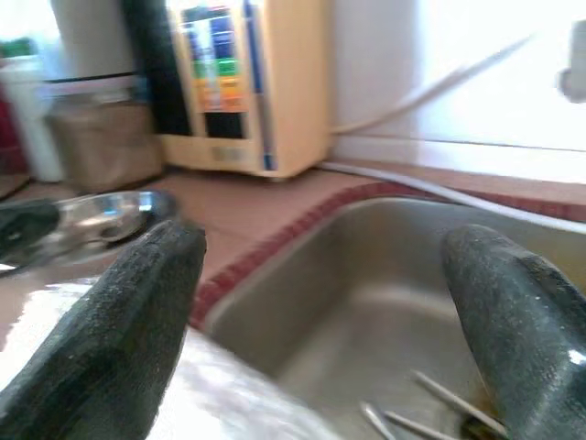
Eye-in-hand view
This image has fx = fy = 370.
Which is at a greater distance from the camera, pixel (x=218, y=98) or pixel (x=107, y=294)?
pixel (x=218, y=98)

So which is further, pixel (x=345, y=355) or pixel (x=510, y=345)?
pixel (x=345, y=355)

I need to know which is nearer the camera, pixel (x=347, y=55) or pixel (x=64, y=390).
pixel (x=64, y=390)

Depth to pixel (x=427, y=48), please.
about 43.3 cm

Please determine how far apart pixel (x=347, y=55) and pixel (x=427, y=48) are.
about 10.5 cm

